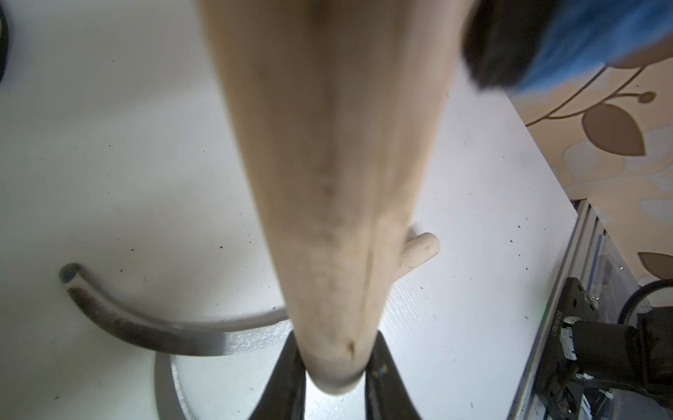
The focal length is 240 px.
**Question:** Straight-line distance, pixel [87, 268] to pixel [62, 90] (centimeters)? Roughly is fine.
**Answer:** 11 cm

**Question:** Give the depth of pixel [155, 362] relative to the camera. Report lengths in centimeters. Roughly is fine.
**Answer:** 14 cm

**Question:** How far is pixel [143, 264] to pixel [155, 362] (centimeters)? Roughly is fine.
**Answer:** 6 cm

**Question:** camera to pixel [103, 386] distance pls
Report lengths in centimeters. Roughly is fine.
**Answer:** 13 cm

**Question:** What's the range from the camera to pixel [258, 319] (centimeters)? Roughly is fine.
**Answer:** 17 cm

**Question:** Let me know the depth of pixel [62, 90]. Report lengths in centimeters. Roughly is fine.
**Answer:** 15 cm

